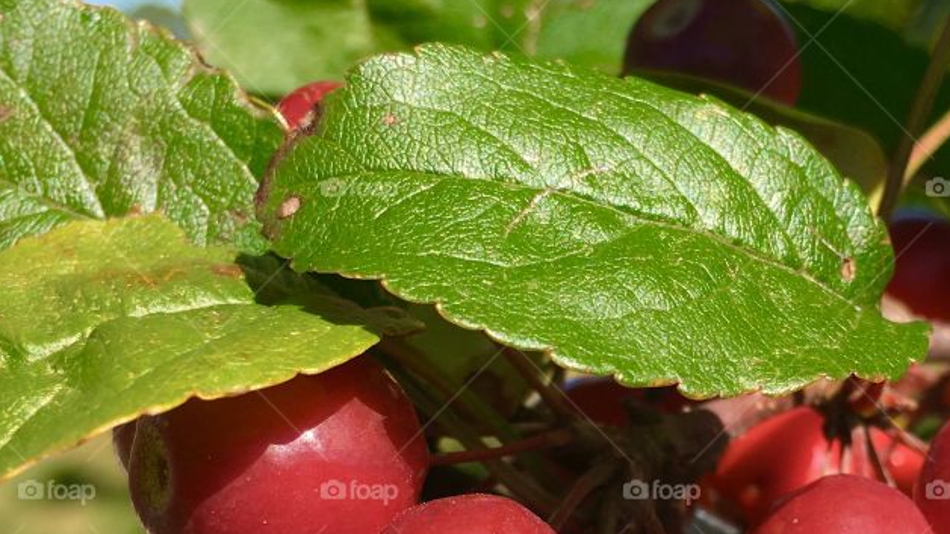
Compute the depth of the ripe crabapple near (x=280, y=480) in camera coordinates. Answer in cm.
17.7 centimetres.
